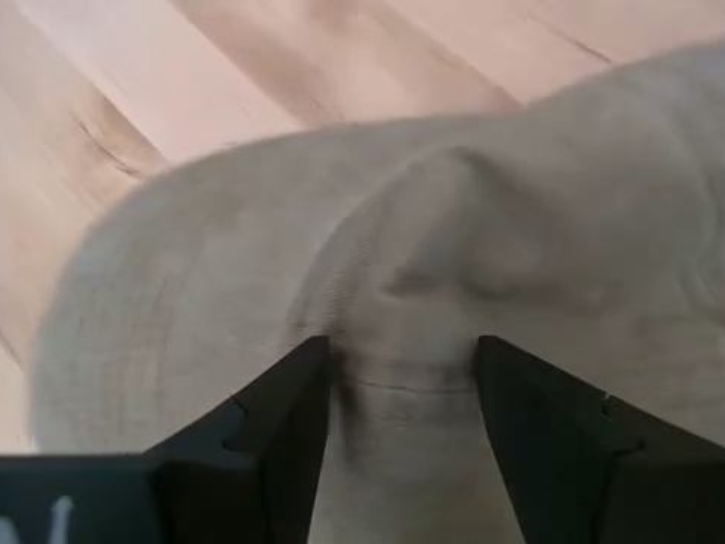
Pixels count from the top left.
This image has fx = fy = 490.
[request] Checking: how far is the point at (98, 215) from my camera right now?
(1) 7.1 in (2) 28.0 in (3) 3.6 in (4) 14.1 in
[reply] 1
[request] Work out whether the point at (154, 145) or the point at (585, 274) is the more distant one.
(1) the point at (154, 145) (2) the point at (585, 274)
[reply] 1
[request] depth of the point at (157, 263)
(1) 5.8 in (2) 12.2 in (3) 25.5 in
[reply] 1
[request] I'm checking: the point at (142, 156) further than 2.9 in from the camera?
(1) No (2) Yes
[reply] 2
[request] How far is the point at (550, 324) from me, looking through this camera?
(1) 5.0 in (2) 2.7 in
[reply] 1
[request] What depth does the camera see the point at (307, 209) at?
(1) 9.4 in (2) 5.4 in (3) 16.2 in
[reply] 2
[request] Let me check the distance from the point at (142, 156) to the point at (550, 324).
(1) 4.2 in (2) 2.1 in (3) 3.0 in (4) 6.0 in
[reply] 4
